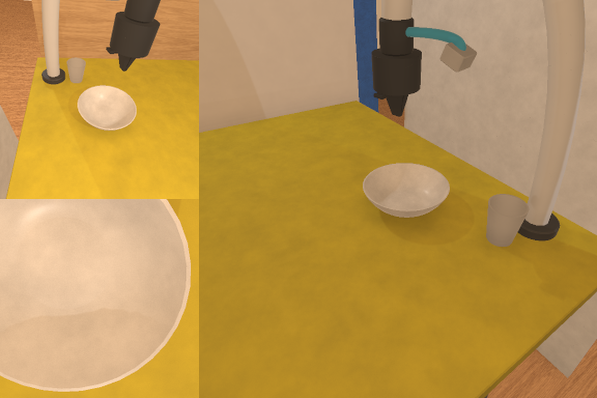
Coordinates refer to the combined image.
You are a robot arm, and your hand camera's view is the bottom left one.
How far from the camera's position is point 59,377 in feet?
1.020

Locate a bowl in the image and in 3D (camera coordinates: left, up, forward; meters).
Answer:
(61, 269), at (0.031, 0.024, 0.316)

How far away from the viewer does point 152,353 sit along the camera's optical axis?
29.4cm

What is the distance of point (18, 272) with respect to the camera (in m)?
0.316

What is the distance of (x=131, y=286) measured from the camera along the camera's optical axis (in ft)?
1.036

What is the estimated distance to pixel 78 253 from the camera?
12.26 inches

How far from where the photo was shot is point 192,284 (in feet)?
1.078
